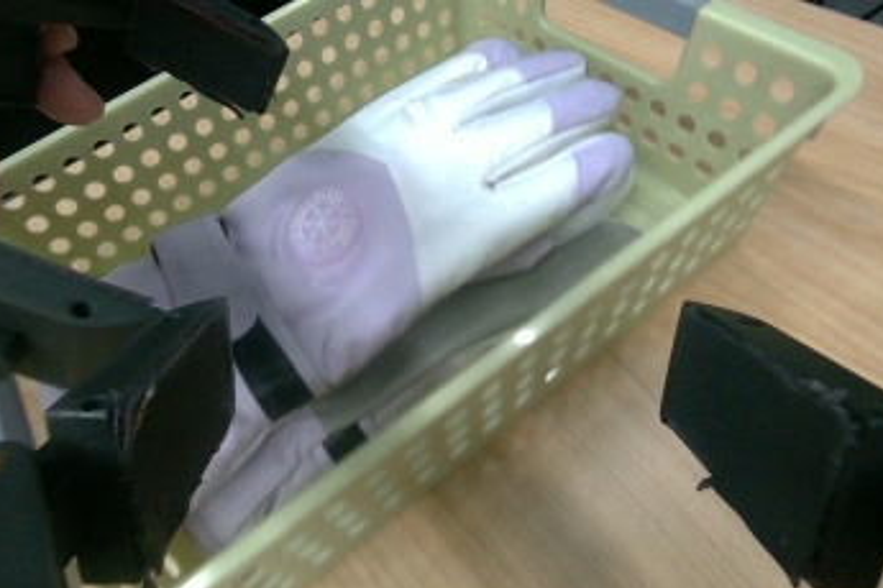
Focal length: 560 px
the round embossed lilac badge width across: 2.6 cm
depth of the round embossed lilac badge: 20.5 cm
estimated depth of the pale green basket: 26.2 cm
